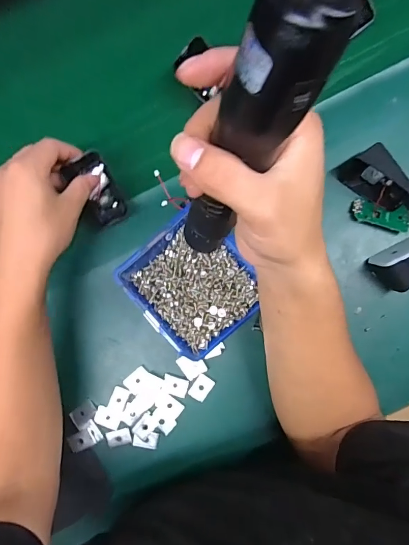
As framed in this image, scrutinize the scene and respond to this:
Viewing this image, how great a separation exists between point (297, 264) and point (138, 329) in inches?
9.77

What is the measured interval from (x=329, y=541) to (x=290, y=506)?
0.177 ft

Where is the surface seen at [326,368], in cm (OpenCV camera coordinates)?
(9.8, 8.1, 30.3)

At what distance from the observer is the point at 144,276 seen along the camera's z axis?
1.327 ft

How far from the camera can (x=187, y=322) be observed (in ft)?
1.29

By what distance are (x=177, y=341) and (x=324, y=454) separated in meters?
0.17

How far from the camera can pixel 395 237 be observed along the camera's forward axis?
44.2 centimetres

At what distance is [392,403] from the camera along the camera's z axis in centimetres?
40.9

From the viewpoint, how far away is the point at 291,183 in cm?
21.5

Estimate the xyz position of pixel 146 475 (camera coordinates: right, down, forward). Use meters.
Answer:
(-0.066, 0.240, 0.424)

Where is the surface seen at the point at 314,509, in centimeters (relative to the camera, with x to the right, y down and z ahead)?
(7.5, 16.3, 24.4)

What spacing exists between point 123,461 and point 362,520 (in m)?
0.29

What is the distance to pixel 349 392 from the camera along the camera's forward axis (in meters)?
0.31

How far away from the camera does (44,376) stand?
1.163 ft

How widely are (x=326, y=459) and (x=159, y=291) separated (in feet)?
0.73

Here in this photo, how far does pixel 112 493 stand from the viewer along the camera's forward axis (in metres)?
0.42

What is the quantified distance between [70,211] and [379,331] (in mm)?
346

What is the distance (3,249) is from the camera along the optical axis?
33.4 centimetres
